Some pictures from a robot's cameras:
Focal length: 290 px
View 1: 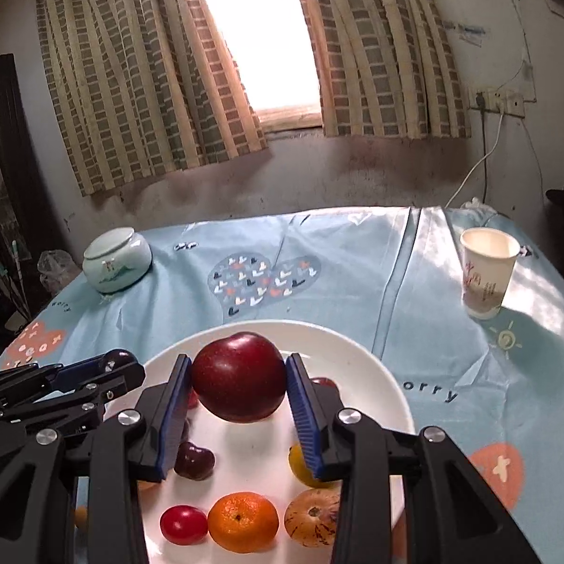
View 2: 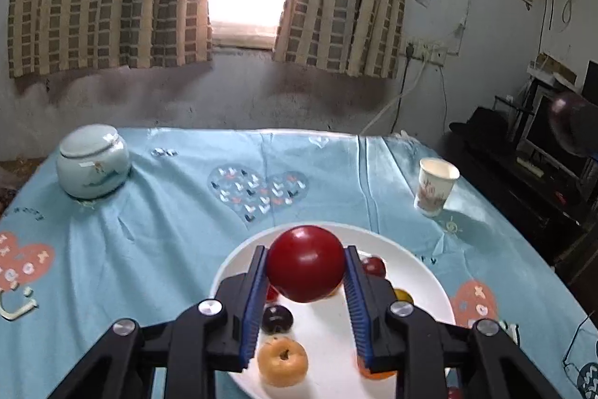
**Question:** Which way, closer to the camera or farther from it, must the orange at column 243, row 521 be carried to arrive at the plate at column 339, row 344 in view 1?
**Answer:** farther

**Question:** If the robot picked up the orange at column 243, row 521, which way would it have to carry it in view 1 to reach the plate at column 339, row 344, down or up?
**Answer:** up

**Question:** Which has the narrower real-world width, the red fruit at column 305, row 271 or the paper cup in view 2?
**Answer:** the red fruit

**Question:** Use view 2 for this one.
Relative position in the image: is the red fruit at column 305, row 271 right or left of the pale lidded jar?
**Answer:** right

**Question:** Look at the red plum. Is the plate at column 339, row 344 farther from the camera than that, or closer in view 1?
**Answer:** farther

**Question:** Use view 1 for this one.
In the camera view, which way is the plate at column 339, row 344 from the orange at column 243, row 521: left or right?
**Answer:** right

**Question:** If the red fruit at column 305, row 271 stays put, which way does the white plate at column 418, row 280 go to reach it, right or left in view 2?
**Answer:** left

